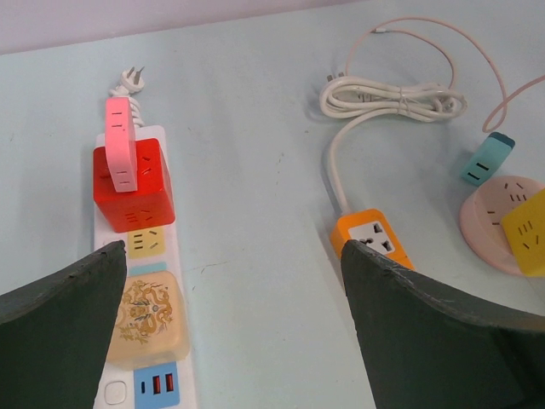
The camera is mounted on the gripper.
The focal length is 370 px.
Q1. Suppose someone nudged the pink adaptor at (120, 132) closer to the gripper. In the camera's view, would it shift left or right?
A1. right

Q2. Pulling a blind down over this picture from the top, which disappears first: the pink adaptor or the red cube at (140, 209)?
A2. the pink adaptor

